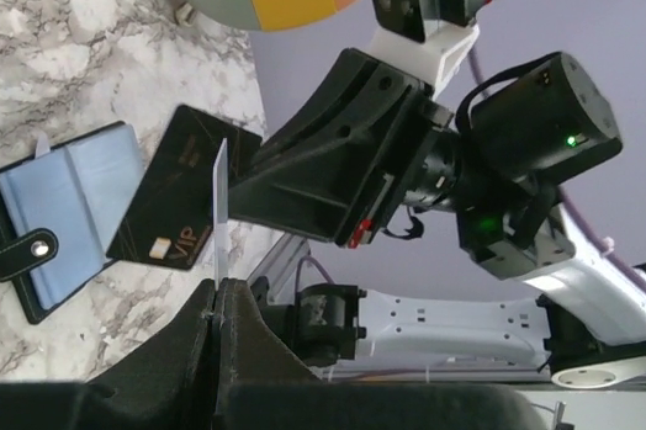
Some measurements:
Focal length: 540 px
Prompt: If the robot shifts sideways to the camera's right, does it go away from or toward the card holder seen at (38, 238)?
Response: away from

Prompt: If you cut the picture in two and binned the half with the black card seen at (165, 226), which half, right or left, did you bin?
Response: left

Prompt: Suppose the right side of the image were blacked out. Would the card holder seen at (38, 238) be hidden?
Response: no

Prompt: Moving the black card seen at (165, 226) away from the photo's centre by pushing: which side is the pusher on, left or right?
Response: right

